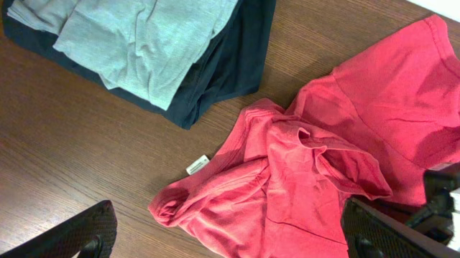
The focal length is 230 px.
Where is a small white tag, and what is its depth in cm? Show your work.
Position in the image: (202, 161)
Endpoints: (187, 172), (207, 158)
Apparent span = √((207 − 187)² + (172 − 158)²) = 24 px
Actual span ≈ 3.3 cm
Distance = focal length × actual span / apparent span = 230 × 3.3 / 24 = 31.6 cm
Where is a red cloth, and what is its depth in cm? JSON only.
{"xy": [257, 205], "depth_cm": 30.6}
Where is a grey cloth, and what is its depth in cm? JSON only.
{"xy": [138, 40], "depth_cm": 23.8}
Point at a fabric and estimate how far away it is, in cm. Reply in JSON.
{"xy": [223, 78], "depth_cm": 28.6}
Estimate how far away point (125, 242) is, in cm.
32.5
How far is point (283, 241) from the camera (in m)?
0.31
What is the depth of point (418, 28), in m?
0.29
